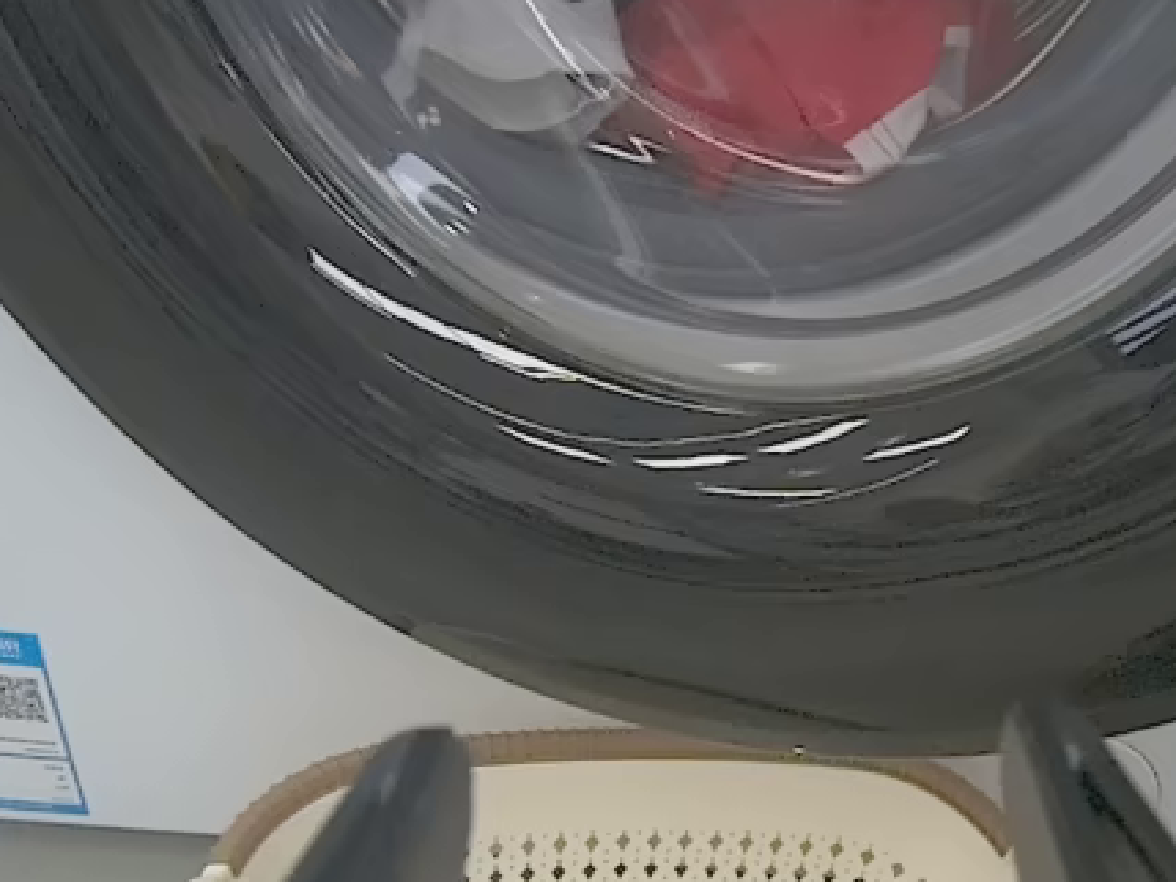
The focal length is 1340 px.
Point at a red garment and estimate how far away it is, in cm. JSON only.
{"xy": [807, 56], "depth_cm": 43.4}
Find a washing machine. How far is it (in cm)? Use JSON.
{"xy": [757, 152], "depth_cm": 43.4}
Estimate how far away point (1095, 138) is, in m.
0.393
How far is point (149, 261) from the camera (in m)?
0.358
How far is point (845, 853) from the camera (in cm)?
50.3
